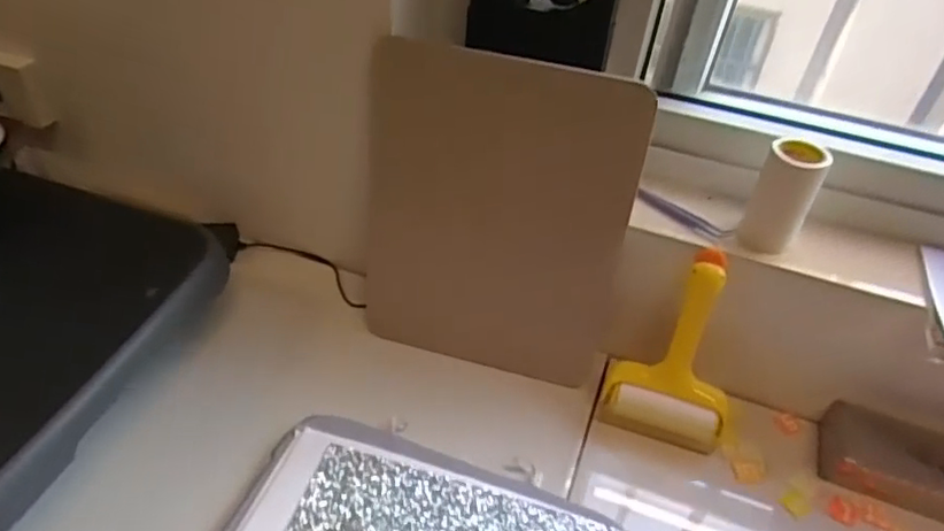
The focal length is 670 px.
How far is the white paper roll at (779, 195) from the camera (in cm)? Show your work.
Edge pixels: (807, 140), (760, 253)
True size: about 11.7 cm
Size in the image = sqrt((807 - 760)^2 + (253 - 140)^2) = 122 px
Distance = focal length * true size / size in the image = 670 * 11.7 / 122 = 64.3 cm
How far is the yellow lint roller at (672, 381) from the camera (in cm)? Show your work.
Edge pixels: (714, 248), (655, 438)
True size: about 20.4 cm
Size in the image = sqrt((714 - 655)^2 + (438 - 248)^2) = 199 px
Distance = focal length * true size / size in the image = 670 * 20.4 / 199 = 68.7 cm
